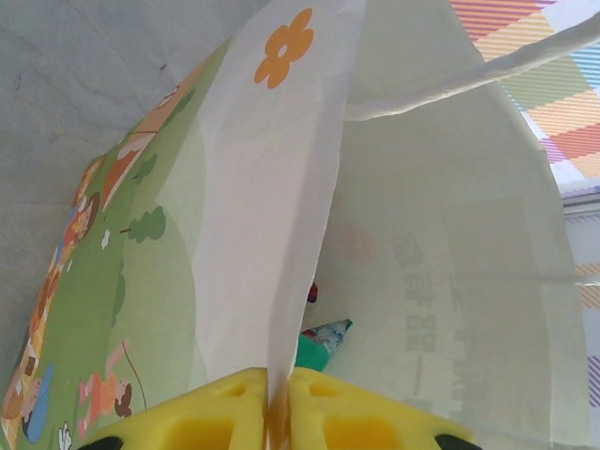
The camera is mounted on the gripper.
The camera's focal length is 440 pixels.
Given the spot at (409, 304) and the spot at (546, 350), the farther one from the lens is the spot at (409, 304).
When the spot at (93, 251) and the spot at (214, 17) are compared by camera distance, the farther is the spot at (214, 17).
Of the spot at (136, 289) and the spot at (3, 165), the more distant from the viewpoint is the spot at (3, 165).
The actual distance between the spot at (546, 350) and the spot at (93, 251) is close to 22.2 cm.
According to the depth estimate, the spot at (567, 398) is 19.7 cm from the camera.
